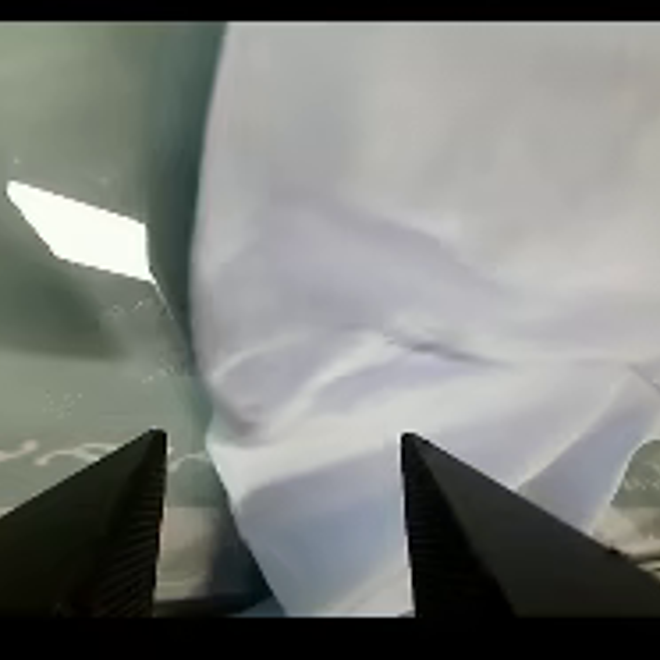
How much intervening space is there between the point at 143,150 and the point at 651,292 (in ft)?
0.594

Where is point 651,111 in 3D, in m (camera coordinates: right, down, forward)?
(0.073, -0.050, 0.198)

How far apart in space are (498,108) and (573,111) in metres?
0.022

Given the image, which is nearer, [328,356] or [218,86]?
[218,86]

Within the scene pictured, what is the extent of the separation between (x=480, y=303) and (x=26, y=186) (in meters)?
0.127

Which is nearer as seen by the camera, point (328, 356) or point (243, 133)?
point (243, 133)

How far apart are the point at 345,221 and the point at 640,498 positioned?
31.6 centimetres

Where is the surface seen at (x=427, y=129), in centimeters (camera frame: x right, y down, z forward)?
(1.9, -3.9, 16.9)

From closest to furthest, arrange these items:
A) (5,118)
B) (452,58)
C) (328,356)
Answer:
(5,118), (452,58), (328,356)

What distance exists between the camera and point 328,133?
15.8cm

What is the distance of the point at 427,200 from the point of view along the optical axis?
0.606 ft

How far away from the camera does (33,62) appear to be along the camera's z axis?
122 mm

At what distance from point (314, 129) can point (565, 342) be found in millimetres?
139

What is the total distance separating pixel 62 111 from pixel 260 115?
0.115 feet

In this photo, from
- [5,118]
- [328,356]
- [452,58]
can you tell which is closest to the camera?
[5,118]

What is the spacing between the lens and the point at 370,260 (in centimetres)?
19.2

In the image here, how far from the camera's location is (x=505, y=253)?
21.4cm

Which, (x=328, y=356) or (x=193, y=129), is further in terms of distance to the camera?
(x=328, y=356)

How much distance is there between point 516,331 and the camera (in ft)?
0.806

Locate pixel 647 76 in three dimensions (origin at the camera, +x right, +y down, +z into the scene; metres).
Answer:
(0.069, -0.055, 0.188)

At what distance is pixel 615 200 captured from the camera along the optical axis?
21.8 cm

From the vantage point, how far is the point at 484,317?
0.232 meters

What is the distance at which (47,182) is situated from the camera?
0.139 metres
